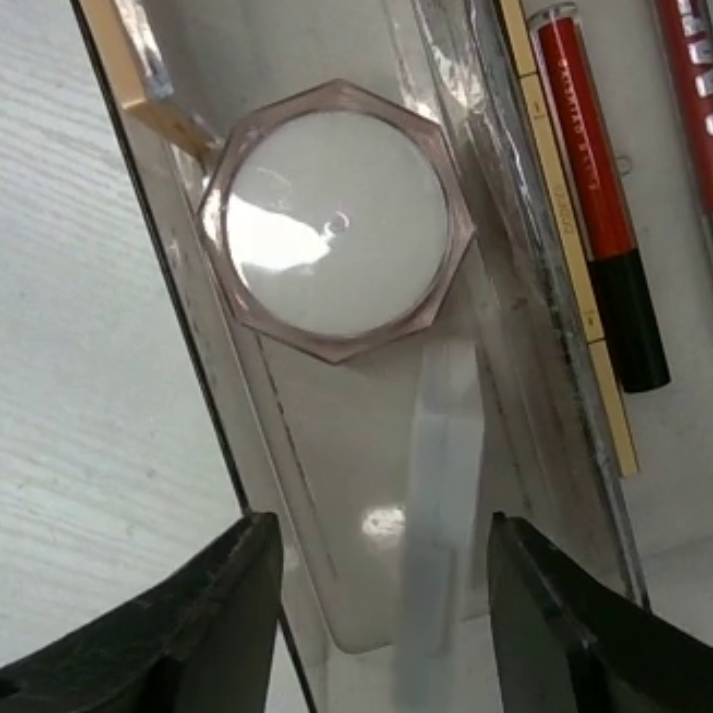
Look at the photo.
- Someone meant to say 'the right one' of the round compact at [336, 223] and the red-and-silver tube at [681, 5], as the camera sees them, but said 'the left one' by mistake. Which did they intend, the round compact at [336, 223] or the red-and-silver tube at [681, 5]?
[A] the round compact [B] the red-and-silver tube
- [B] the red-and-silver tube
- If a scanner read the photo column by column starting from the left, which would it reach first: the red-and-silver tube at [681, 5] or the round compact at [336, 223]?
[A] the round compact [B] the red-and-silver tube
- [A] the round compact
